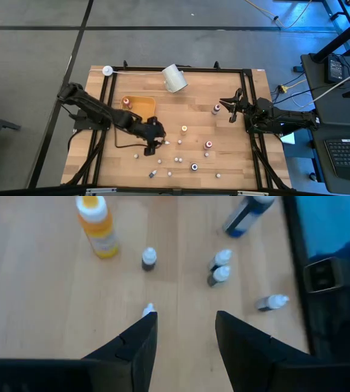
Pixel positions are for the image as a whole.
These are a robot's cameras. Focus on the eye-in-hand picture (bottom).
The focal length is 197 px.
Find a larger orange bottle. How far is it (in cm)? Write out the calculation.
Location: (98, 223)
Opposite edges: (81, 224), (110, 212)
Size in the image = √((110 - 81)² + (224 - 212)²) = 31 px
Physical size ≈ 3.4 cm
Distance from the camera = focal length × physical size / size in the image = 197 × 3.4 / 31 = 21.6 cm
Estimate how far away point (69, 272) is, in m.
0.267
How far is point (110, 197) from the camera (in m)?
0.313
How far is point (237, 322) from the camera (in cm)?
8.7
